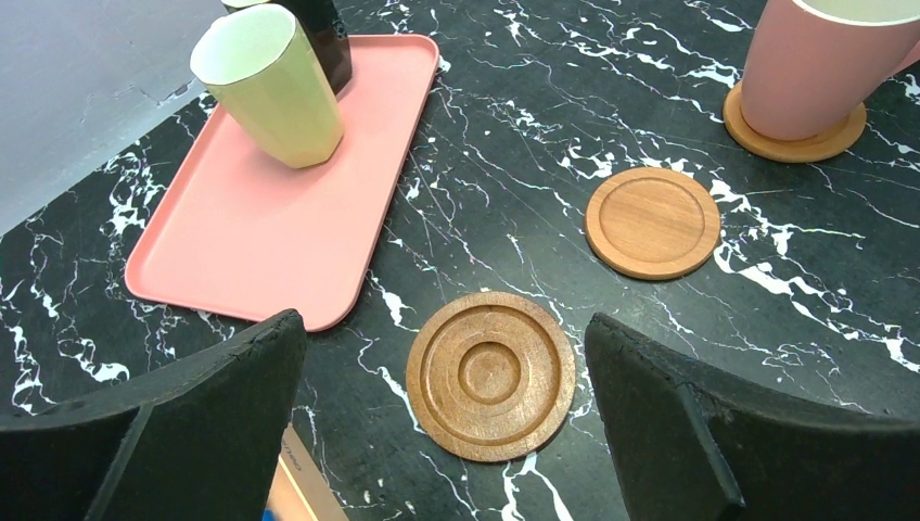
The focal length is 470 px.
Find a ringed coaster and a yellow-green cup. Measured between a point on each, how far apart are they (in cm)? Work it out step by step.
Ringed coaster: pixel (803, 151), depth ≈ 32.6 cm
Yellow-green cup: pixel (254, 64), depth ≈ 32.3 cm
Offset in the image plane ≈ 38.9 cm
Depth offset = 32.6 - 32.3 = 0.3 cm
Straight-line distance = sqrt(offset in the image plane^2 + depth offset^2) = sqrt(38.9^2 + 0.3^2) = 38.9 cm
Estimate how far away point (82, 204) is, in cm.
46.7
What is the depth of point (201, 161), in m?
0.453
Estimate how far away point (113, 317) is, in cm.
39.5
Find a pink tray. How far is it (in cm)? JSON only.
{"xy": [257, 243], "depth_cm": 39.5}
